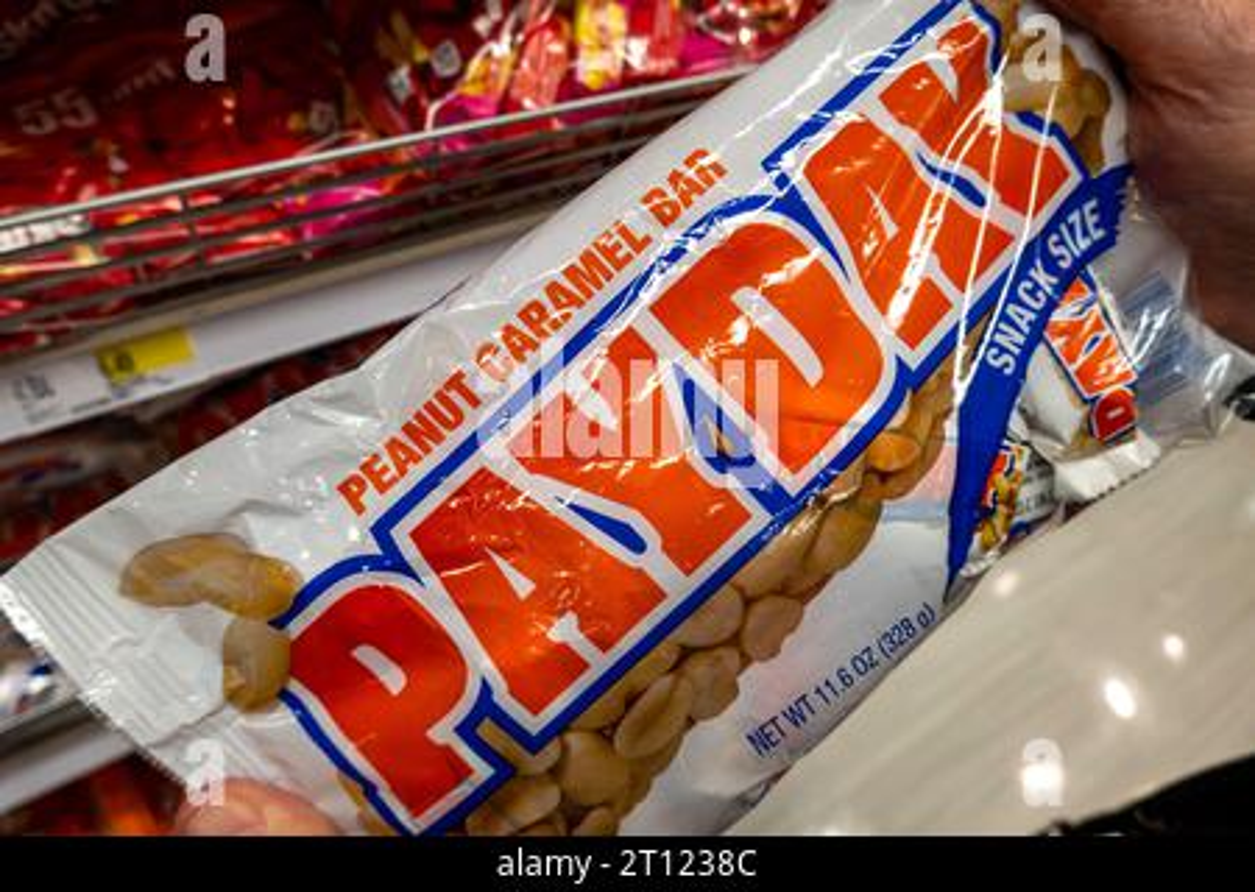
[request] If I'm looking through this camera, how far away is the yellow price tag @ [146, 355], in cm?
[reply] About 45.8 cm
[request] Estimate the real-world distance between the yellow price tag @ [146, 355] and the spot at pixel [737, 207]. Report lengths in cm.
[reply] About 20.5 cm
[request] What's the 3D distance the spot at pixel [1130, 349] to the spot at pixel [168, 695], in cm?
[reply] About 33.0 cm
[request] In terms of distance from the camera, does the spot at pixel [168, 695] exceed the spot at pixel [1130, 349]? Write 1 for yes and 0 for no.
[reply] 0
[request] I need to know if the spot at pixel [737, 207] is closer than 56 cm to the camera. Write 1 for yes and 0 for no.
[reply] 1
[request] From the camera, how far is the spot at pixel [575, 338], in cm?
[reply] About 41.4 cm
